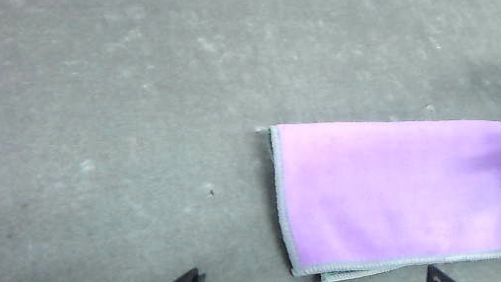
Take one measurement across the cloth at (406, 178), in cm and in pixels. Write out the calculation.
Real span ≈ 12.1 cm
Opposite edges: (398, 122), (420, 263)
Span in the image = √((420 - 398)² + (263 - 122)²) = 143 px
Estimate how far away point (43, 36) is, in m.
0.334
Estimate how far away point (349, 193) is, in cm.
33.4
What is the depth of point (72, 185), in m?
0.286
